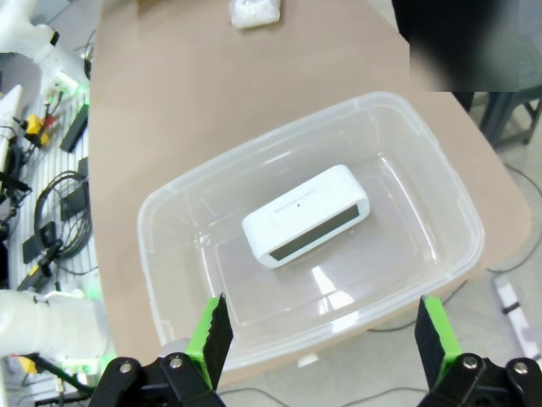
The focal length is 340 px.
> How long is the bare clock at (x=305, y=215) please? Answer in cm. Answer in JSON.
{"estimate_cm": 13.3}
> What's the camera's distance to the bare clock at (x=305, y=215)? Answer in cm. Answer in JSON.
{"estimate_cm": 35.1}
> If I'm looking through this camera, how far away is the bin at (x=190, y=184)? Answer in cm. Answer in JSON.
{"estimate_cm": 37.1}
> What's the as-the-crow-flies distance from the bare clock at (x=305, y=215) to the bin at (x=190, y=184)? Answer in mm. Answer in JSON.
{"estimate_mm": 134}
